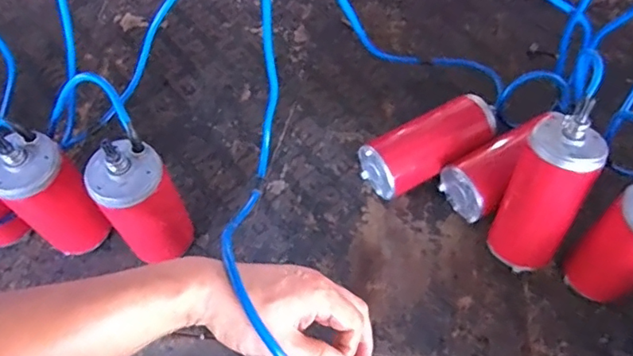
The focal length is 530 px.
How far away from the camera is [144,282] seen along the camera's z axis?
0.371m

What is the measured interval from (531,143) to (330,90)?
0.321 m

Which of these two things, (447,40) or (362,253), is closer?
(362,253)

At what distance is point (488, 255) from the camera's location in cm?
65.3

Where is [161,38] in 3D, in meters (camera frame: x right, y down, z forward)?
(-0.235, -0.211, 0.803)

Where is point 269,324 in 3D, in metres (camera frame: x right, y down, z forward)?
(-0.035, 0.107, 0.387)

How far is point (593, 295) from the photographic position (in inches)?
23.32

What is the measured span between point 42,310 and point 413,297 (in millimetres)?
416

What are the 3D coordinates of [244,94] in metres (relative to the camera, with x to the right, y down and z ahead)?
(-0.105, -0.123, 0.775)

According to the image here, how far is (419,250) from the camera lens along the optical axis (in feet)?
2.171

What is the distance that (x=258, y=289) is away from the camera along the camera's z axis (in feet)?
1.289

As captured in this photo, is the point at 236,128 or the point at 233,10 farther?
the point at 233,10

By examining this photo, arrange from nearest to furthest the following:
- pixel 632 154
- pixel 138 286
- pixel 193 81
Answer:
pixel 138 286
pixel 632 154
pixel 193 81

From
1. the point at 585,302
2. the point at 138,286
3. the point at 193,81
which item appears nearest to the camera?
the point at 138,286

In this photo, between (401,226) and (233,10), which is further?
(233,10)

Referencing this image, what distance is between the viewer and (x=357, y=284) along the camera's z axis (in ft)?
2.094

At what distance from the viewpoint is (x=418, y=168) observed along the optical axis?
658 millimetres

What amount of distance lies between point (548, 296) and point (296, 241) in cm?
31.1

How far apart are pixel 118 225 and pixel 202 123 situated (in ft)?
0.838

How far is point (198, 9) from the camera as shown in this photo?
84.5 centimetres

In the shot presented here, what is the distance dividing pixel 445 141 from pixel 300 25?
1.054ft

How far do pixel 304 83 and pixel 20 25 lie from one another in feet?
1.545

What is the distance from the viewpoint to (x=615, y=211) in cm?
53.1
